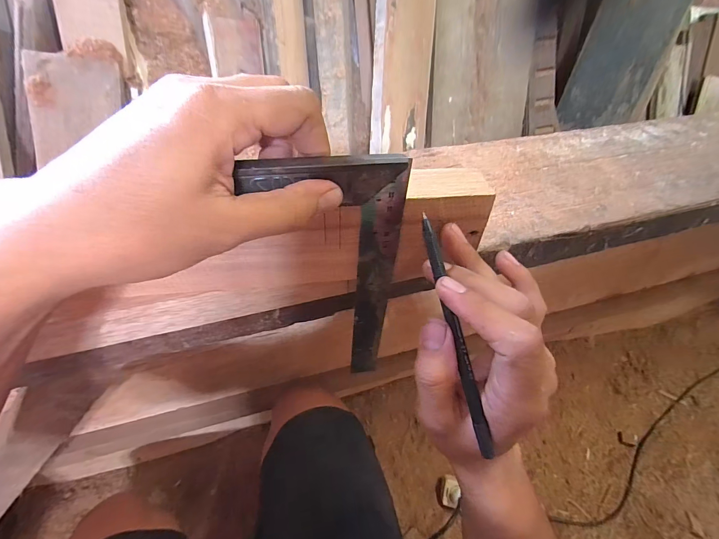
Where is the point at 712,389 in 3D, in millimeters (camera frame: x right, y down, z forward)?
(1022, 349, 1022)

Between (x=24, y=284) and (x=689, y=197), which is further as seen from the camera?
(x=689, y=197)

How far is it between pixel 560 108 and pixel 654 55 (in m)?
0.320

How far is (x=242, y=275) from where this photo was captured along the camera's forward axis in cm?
24.1

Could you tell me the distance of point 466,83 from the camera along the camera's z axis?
0.970m

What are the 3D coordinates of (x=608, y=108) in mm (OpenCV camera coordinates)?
(889, -574, 1256)

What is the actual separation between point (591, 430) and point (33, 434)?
1118 millimetres

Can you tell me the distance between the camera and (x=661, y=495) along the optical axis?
81.5 cm

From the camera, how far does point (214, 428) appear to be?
0.760 m

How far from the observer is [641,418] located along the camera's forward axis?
94.9 centimetres

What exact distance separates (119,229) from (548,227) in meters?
0.368

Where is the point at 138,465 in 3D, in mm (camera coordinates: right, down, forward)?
(-466, 413, 744)

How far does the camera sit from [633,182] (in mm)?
435

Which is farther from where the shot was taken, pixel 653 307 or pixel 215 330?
pixel 653 307

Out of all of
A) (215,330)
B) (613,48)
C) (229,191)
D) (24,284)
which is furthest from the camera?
(613,48)

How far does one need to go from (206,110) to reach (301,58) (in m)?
0.930

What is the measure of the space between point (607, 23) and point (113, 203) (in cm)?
153.0

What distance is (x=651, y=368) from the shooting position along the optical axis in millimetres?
1021

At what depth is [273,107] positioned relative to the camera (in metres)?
0.157

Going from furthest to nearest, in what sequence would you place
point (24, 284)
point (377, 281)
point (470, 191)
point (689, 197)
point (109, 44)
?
point (109, 44)
point (689, 197)
point (377, 281)
point (470, 191)
point (24, 284)

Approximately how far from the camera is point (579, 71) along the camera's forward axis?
1.202m

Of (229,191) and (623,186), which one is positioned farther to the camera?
(623,186)

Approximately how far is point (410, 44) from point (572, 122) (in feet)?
2.542
